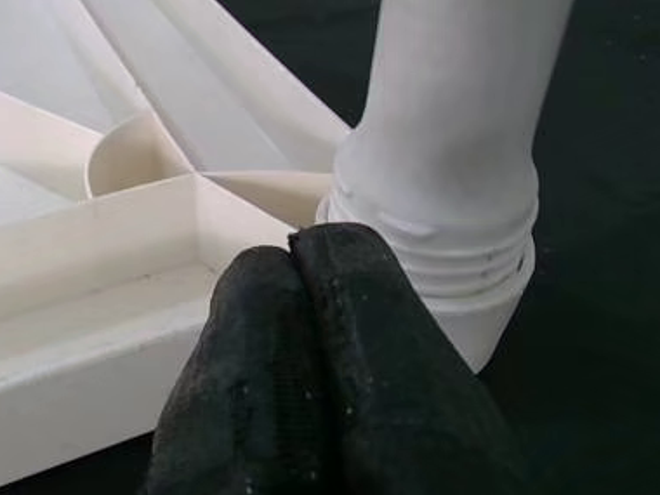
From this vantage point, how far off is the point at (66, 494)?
16.2 cm.
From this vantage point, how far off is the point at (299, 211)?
18.6 cm.
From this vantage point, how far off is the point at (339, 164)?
17.1 cm.
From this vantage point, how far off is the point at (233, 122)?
24.8 cm.
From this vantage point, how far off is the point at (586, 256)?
24.2 cm.
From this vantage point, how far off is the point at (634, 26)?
38.3 cm.
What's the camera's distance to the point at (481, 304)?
17.7 cm.
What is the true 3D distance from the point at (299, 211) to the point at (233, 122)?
7.5 cm.
